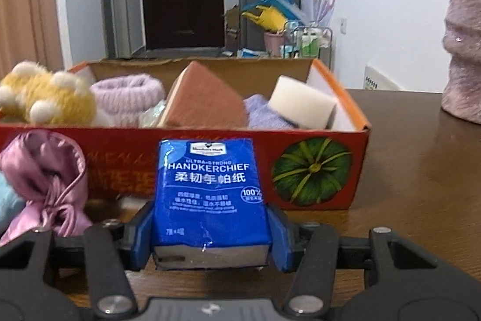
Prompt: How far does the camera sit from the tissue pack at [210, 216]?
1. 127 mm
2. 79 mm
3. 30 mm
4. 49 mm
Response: 1.

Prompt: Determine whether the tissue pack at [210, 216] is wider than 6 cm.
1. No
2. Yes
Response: 1.

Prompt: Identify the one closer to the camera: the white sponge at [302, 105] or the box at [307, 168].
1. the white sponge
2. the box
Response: 2.

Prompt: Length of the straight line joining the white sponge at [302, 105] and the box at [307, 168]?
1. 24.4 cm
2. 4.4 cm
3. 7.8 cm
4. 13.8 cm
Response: 3.

